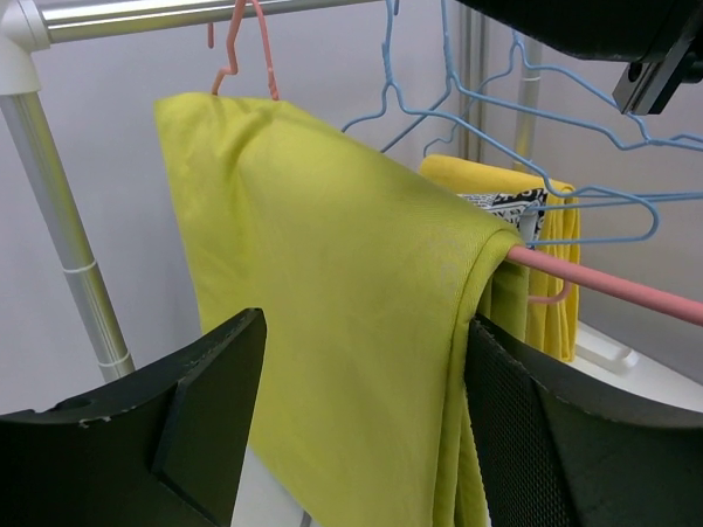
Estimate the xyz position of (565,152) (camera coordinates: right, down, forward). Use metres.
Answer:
(0.308, -0.160, 0.651)

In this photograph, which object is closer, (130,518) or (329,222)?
(130,518)

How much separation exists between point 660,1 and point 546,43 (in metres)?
0.020

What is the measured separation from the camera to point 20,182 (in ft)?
1.431

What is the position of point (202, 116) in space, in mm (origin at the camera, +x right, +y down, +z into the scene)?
(-94, -93, 287)

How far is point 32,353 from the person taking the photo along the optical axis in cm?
50.2

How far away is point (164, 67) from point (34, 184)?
249 mm

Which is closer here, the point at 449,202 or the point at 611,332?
the point at 449,202

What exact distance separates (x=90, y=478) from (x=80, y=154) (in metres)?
0.487

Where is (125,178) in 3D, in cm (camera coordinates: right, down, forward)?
(-24.5, -9.3, 49.3)

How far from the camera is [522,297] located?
13.5 cm

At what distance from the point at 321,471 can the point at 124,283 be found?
40.6cm

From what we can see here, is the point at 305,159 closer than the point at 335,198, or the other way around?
the point at 335,198

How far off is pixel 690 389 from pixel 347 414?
573mm

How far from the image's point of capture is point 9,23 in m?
0.242

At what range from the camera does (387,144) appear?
2.243 feet

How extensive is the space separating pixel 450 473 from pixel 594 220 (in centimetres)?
61.8

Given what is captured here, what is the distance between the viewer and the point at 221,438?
0.108 meters

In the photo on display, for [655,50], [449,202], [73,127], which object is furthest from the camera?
[73,127]

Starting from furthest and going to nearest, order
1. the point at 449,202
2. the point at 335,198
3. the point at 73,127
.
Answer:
the point at 73,127 > the point at 335,198 > the point at 449,202

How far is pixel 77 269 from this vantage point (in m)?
0.312

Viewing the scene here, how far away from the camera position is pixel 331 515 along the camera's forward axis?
22.5 cm

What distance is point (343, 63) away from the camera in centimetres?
59.4
